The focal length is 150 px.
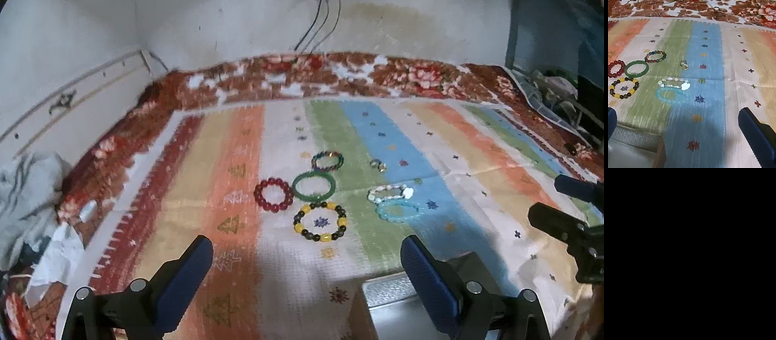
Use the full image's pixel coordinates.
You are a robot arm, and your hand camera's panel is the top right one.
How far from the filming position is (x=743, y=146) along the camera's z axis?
252 mm

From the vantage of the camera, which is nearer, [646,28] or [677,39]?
[677,39]

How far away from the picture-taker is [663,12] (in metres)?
0.76

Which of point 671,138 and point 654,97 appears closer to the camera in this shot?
point 671,138

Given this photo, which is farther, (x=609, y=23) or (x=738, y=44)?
(x=609, y=23)

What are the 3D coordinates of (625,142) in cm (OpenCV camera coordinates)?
(-12.1, 11.3, 24.3)

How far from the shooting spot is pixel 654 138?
207 mm

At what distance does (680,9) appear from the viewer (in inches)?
31.09

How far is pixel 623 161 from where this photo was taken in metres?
0.22

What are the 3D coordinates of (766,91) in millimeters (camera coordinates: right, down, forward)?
(198, 25, 359)

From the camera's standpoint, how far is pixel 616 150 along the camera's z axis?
234 mm

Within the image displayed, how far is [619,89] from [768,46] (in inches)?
21.70

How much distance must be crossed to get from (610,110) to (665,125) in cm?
19.7

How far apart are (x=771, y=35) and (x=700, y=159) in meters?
0.62

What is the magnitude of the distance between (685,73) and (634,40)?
0.28 meters

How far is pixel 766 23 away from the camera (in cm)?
72.7

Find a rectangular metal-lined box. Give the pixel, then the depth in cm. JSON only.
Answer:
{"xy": [630, 158], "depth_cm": 22.6}

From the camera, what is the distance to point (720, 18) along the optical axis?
2.375ft
